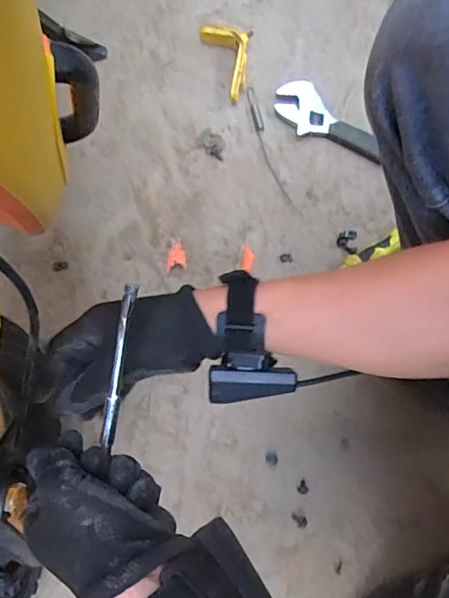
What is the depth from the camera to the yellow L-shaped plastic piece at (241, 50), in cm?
72.9
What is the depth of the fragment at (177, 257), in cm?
68.0
